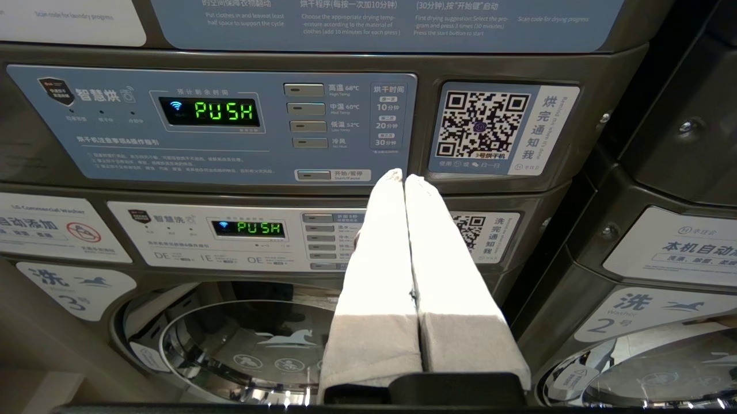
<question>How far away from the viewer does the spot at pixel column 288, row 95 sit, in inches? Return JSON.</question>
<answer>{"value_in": 10}</answer>
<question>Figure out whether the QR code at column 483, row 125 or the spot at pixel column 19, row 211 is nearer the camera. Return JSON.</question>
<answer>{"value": "QR code at column 483, row 125"}</answer>
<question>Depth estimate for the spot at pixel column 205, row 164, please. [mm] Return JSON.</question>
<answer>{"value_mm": 311}</answer>
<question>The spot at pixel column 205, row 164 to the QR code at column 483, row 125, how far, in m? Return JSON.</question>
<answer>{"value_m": 0.22}</answer>
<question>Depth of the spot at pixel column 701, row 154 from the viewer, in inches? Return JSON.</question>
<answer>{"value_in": 12}</answer>
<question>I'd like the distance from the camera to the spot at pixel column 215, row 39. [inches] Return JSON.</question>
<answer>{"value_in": 9}</answer>
